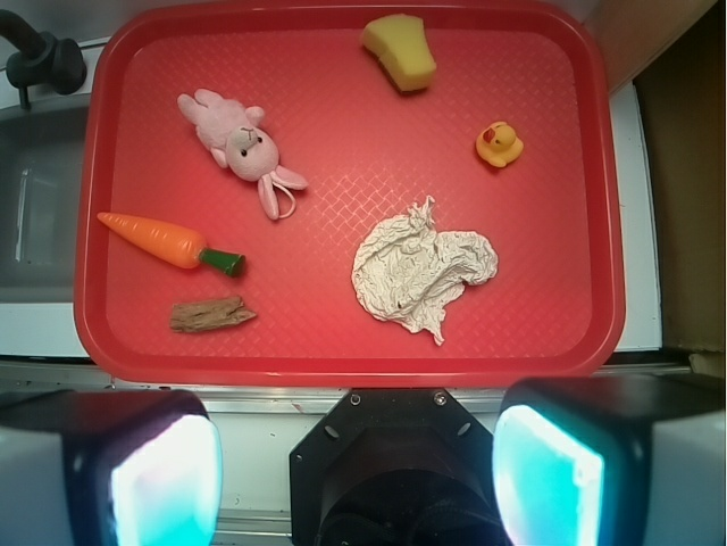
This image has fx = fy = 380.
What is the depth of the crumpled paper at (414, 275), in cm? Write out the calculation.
Real size: about 8.3 cm
Edge pixels: (380, 320), (450, 231)
Size in pixels = sqrt((450 - 380)^2 + (320 - 231)^2) = 113 px
Distance = focal length * real size / size in pixels = 380 * 8.3 / 113 = 27.9 cm
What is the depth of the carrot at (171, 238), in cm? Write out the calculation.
Real size: about 2.8 cm
Edge pixels: (163, 260), (177, 225)
Size in pixels = sqrt((177 - 163)^2 + (260 - 225)^2) = 38 px
Distance = focal length * real size / size in pixels = 380 * 2.8 / 38 = 28.0 cm
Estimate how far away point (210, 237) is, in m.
0.29
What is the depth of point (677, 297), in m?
0.27
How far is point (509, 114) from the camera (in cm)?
29.3
